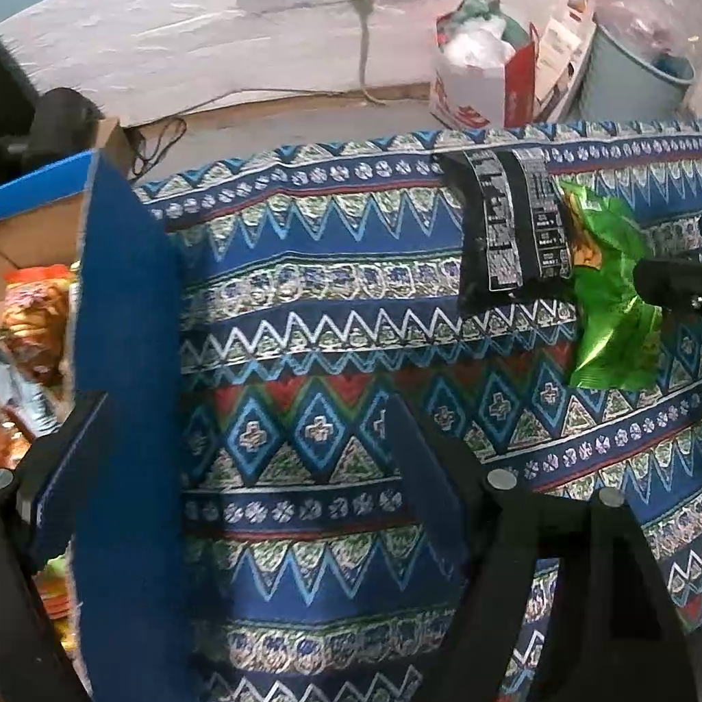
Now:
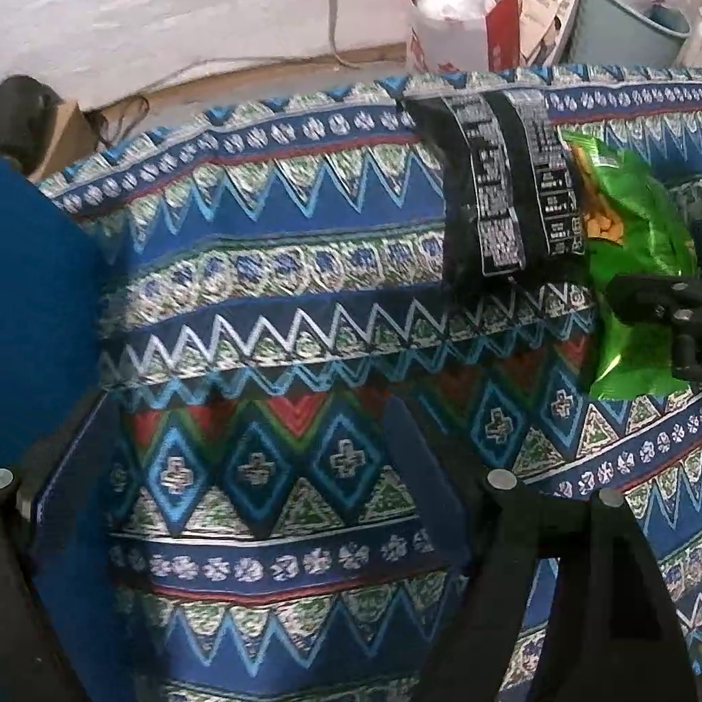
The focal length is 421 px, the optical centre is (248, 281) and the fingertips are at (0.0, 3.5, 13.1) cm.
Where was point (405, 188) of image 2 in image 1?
[432, 222]
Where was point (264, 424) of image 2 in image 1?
[326, 395]
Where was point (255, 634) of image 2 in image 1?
[313, 565]
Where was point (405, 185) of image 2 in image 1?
[433, 220]
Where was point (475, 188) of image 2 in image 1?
[486, 225]
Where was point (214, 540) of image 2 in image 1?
[283, 487]
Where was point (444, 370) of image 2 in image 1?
[458, 361]
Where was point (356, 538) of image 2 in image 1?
[392, 486]
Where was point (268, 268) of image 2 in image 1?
[328, 278]
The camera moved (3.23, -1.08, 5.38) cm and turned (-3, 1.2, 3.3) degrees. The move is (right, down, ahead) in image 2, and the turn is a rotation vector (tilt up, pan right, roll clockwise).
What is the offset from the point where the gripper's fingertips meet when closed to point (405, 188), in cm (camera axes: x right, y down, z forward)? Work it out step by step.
Match in image 1: (432, 222)
Lens distortion: too large to triangulate
Depth ≈ 20.0 cm
Right of the camera ≈ 7.9 cm
Down from the camera ≈ -4.7 cm
Offset = (right, down, depth) − fingertips = (7.9, -4.7, 20.0) − (0.0, 3.5, 13.1) = (7.9, -8.2, 6.9) cm
If I closed now, would that point be between the fingertips? no
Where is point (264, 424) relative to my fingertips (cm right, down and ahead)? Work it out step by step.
Match in image 1: (326, 395)
Lens distortion: small
With the camera's turn undone = (326, 395) rotated by (3, -1.2, -3.3) degrees = (322, 367)
Shift in x = 322 − 264 = 58 px
Pixels from centre = 322 − 248 = 74 px
Depth = (focal length × move right − pixels from centre × move ahead) / shift = (421 × 3.23 − 74 × 5.38) / 58 = (1359.83 − 398.12) / 58 = 961.71 / 58 = 16.6 cm
Right of the camera ≈ 0.7 cm
Down from the camera ≈ 5.9 cm
Offset = (right, down, depth) − fingertips = (0.7, 5.9, 16.6) − (0.0, 3.5, 13.1) = (0.7, 2.4, 3.5) cm
If I closed now, would that point be between the fingertips? no
